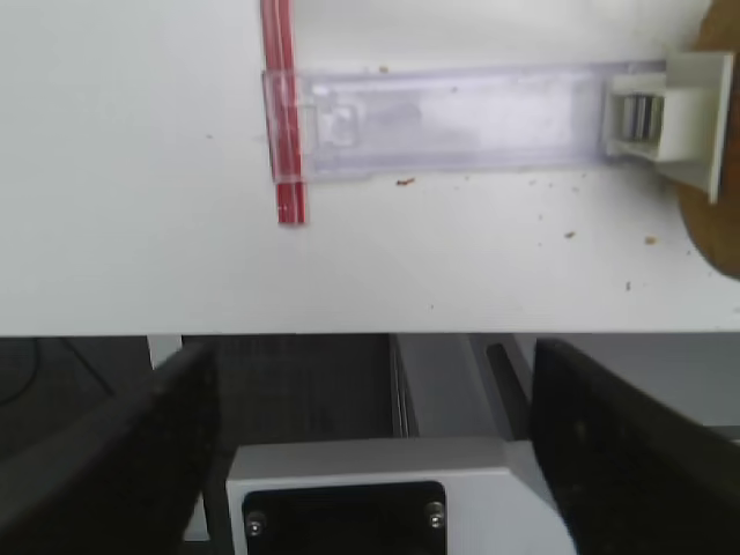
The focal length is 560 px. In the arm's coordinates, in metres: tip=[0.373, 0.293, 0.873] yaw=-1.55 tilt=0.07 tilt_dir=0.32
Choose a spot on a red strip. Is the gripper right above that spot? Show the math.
Red strip: pixel (296, 199)
Going straight down, the gripper lands at: (376, 237)
Offset right in the picture ≈ -0.031 m
Offset up in the picture ≈ 0.016 m
Picture right, in the arm's axes = (cos(yaw), sin(yaw)) = (cos(-1.55), sin(-1.55)) = (0.021, -1.000)
Picture up, in the arm's axes = (-sin(yaw), cos(yaw)) = (1.000, 0.021)
Move = offset right · picture right + offset up · picture up = -0.031 · (0.021, -1.000) + 0.016 · (1.000, 0.021) = (0.015, 0.031) m
Target = tip + move = (0.373, 0.293) + (0.015, 0.031) = (0.388, 0.324) m
Distance to move = √(0.015² + 0.031²) = 0.034 m
Lined up (within 0.02 m)? 0.034 ≥ 0.02, so no
